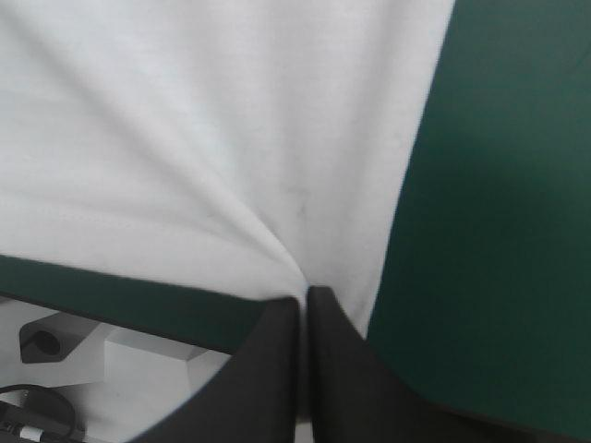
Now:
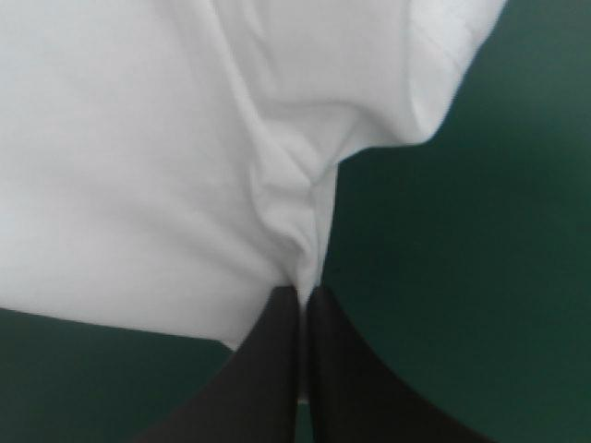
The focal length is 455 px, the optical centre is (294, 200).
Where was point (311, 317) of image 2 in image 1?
on the gripper
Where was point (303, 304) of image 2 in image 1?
on the gripper
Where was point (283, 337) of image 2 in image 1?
on the gripper
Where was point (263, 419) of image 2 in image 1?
on the gripper
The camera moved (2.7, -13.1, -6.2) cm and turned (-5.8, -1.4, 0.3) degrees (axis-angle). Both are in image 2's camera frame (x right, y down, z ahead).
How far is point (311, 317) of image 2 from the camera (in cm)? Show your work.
Same point in image 1: it moves with the camera, so can't triangulate
Depth ≈ 10.1 cm
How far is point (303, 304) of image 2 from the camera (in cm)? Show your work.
Same point in image 1: it moves with the camera, so can't triangulate
Depth ≈ 10.8 cm
